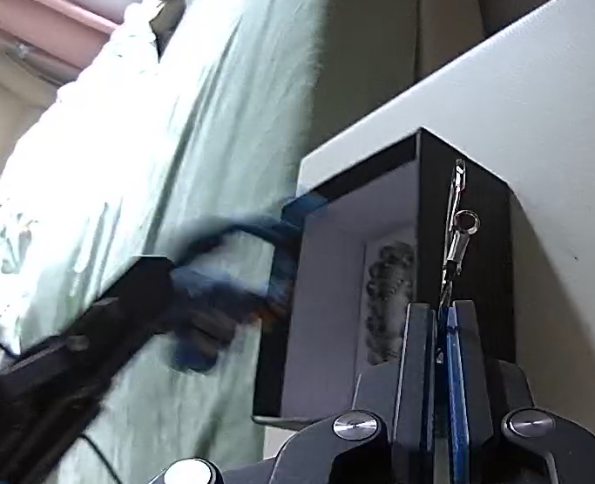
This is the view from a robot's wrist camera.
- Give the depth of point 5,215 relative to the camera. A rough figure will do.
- 122 cm
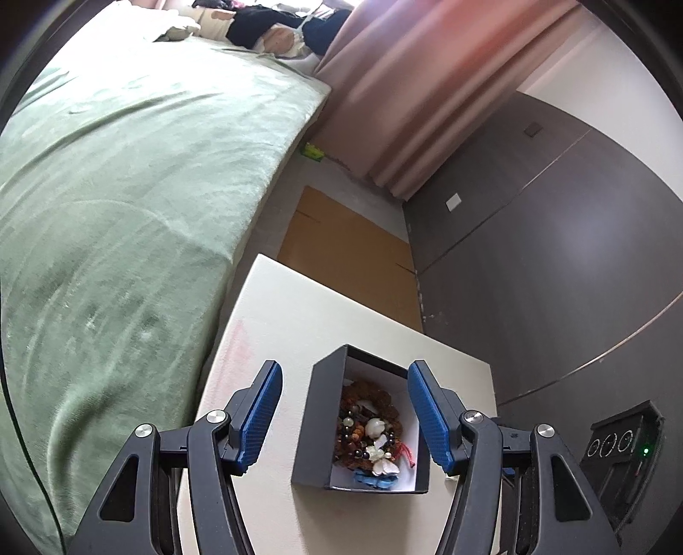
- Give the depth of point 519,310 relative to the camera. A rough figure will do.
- 72 cm
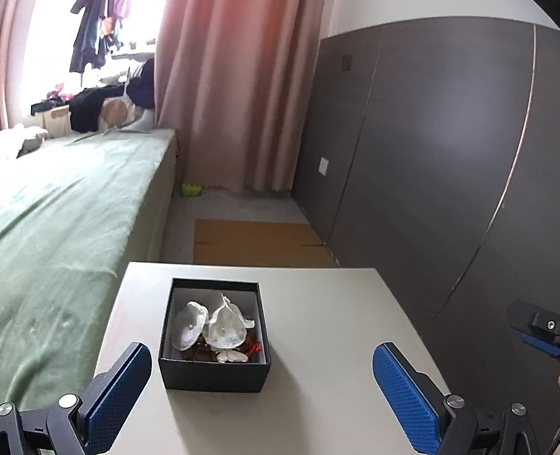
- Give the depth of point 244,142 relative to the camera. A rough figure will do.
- 154 cm
